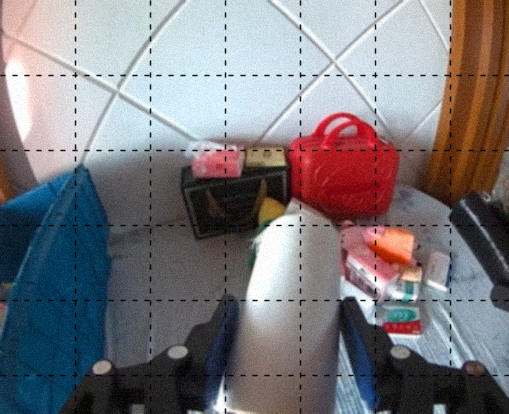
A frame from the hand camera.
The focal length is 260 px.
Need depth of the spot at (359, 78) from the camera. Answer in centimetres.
roughly 70.2cm
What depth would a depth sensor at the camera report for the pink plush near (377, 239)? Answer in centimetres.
roughly 55.6cm
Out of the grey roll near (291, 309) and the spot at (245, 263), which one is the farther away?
the spot at (245, 263)
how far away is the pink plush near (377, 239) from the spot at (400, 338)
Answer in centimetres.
roughly 23.1cm
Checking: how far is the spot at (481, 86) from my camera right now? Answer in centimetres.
roughly 61.0cm
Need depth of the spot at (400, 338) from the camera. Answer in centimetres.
roughly 42.9cm
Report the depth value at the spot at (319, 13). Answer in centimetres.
roughly 56.9cm
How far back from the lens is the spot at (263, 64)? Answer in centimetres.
roughly 63.9cm
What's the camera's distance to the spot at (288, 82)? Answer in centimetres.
roughly 68.1cm
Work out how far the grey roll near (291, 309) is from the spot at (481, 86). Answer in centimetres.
roughly 106.2cm
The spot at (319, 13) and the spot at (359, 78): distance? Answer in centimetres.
roughly 24.3cm
